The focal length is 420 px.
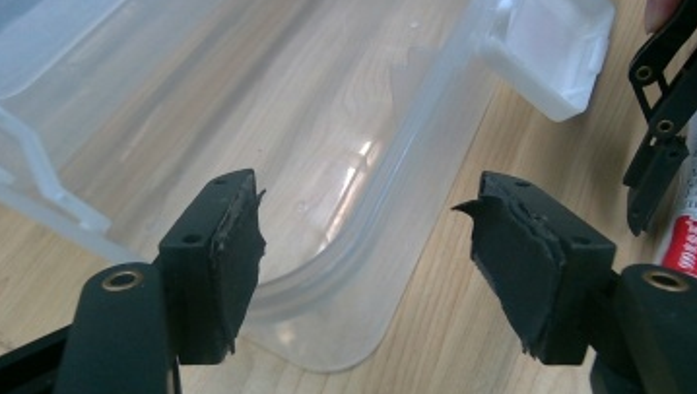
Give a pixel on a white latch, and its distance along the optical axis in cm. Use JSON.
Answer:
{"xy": [548, 39], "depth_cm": 17.5}

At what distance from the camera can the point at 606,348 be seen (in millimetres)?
70

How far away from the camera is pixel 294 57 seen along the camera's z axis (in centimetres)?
30.4

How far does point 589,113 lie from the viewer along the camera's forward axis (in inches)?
9.27

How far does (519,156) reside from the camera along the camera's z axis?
22.7 centimetres

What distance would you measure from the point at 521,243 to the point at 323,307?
4.98 inches

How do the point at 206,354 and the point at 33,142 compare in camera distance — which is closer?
the point at 206,354

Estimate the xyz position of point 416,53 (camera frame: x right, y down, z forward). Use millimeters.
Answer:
(45, -96, 286)

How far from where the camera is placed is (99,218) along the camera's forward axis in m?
0.250

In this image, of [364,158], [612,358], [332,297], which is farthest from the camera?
[364,158]

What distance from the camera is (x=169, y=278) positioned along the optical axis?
75mm

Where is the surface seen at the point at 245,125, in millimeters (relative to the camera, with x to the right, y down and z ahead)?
(-67, -46, 273)

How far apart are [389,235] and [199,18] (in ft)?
0.864

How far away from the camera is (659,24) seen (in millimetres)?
162

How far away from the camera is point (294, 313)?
0.648 feet

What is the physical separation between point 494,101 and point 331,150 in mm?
100

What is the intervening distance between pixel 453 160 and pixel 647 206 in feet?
0.297

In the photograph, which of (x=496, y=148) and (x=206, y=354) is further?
(x=496, y=148)
